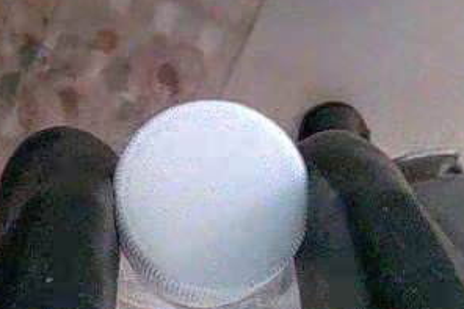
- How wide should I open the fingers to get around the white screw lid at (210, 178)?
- 2.6 cm
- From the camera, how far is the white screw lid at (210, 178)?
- 8.9 cm
